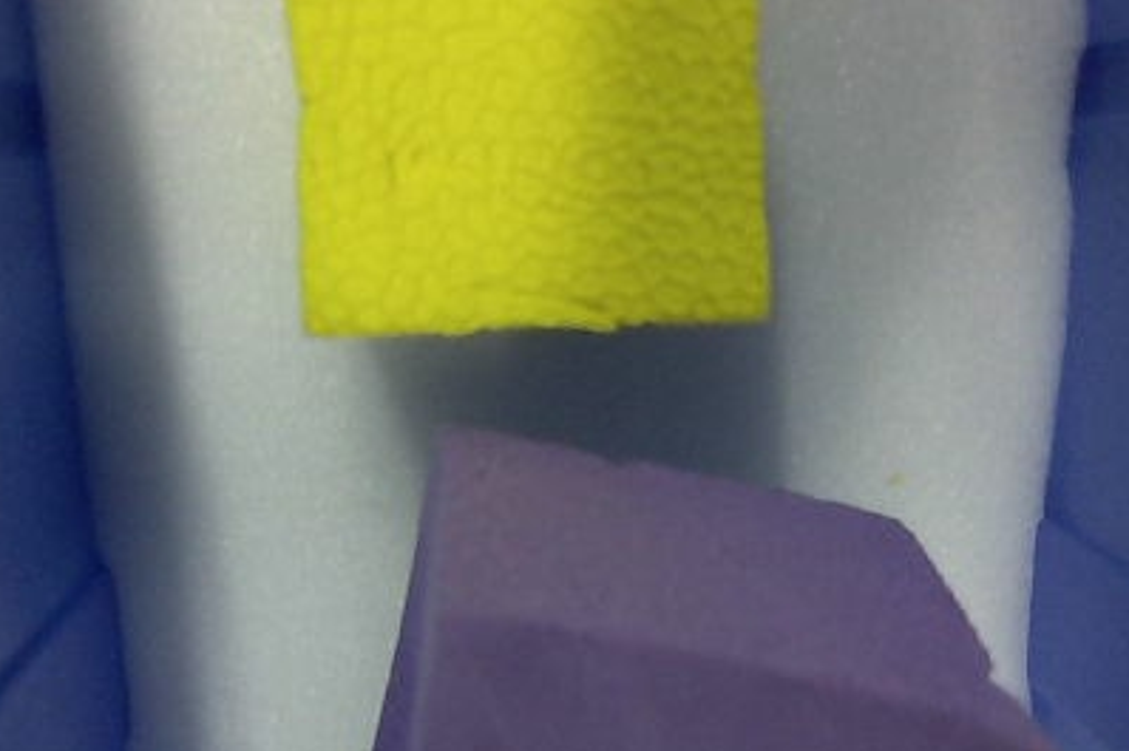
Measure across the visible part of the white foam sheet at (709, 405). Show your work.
Physical size ≈ 16.8 cm
Edges: (90, 420), (1051, 397)
Apparent size = √((1051 - 90)² + (420 - 397)²) = 961 px
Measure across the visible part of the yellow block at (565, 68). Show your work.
Physical size ≈ 5.4 cm
Edges: (300, 77), (757, 63)
Apparent size = √((757 - 300)² + (77 - 63)²) = 457 px
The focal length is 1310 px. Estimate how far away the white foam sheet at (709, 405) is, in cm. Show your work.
Distance = focal length × physical size / apparent size = 1310 × 16.8 / 961 = 22.9 cm
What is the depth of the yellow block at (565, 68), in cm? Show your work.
Distance = focal length × physical size / apparent size = 1310 × 5.4 / 457 = 15.5 cm
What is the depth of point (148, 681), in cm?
23.6
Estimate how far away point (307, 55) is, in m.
0.153
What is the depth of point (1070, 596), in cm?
23.0
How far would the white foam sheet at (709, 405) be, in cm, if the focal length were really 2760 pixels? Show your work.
Distance = focal length × physical size / apparent size = 2760 × 16.8 / 961 = 48.2 cm
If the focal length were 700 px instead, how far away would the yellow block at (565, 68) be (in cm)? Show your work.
Distance = focal length × physical size / apparent size = 700 × 5.4 / 457 = 8.3 cm
